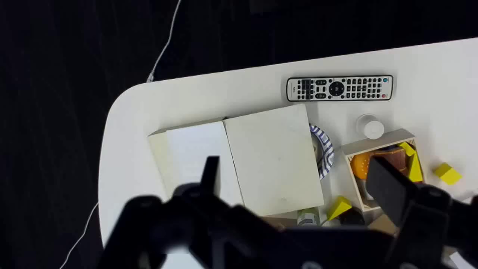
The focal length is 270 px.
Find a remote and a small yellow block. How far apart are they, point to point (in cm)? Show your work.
Remote: at (357, 88), depth ≈ 54.5 cm
Small yellow block: at (445, 172), depth ≈ 54.2 cm
Gap across the image ≈ 24.0 cm
Depth gap = 54.5 - 54.2 = 0.3 cm
Distance = √(gap across the image² + depth gap²) = √(24.0² + 0.3²) = 24.0 cm
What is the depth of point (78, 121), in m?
1.53
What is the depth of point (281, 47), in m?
1.28
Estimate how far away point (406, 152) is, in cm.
52.0
